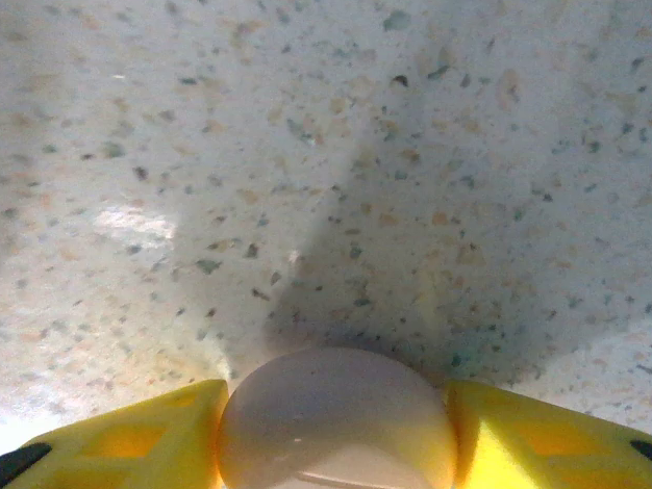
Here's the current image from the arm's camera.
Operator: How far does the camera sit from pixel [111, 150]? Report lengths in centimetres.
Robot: ~7.1 cm
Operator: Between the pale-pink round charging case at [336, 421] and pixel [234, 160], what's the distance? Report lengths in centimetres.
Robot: ~4.8 cm
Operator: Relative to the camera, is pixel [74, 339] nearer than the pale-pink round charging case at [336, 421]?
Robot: No
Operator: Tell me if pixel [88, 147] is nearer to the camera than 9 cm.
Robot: Yes
